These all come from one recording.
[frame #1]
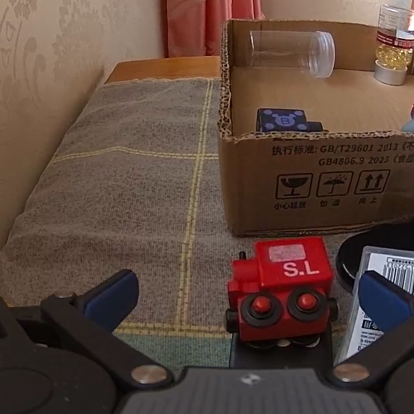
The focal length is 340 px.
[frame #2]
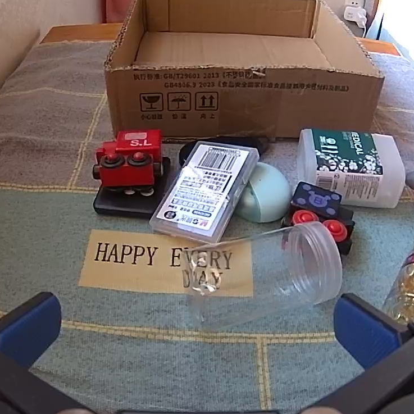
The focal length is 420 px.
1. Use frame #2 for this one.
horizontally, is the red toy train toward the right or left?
left
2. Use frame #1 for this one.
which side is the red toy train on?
right
